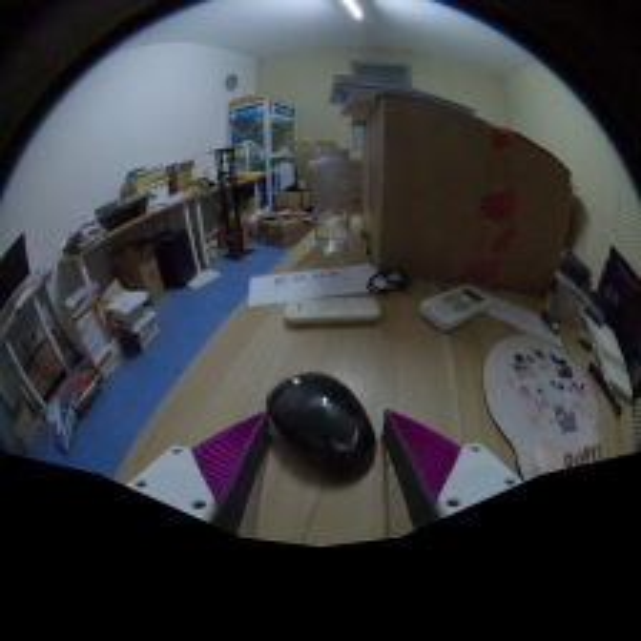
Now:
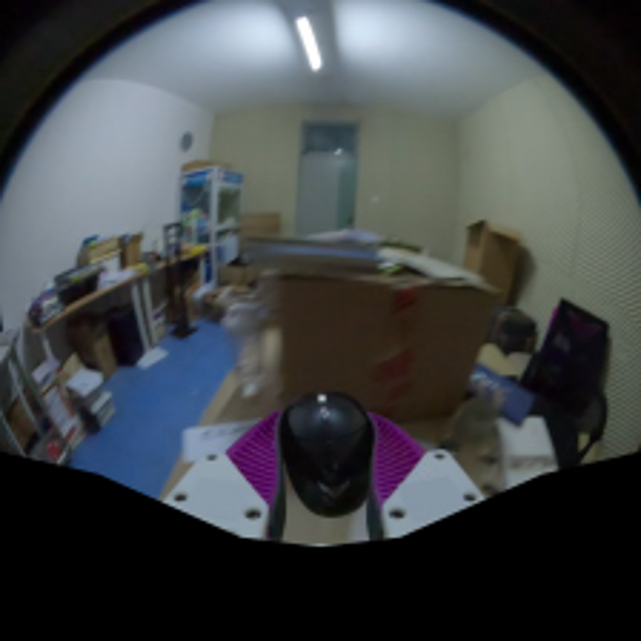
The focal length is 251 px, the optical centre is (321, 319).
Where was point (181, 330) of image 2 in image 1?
[236, 252]
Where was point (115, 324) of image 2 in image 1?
[165, 247]
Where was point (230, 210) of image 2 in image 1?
[284, 140]
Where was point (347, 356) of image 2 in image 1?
[456, 181]
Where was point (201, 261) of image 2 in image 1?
[256, 188]
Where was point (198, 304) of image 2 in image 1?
[254, 227]
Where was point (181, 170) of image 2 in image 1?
[229, 107]
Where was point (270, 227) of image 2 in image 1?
hidden
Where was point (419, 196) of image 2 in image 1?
hidden
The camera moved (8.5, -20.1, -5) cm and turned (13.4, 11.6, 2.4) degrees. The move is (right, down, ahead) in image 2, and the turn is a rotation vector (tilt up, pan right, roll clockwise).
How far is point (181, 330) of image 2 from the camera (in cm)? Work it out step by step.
Same point in image 1: (236, 252)
Lens distortion: too large to triangulate
Depth: about 226.9 cm
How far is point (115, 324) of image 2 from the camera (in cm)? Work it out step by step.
Same point in image 1: (165, 247)
Lens distortion: too large to triangulate
Depth: about 155.5 cm
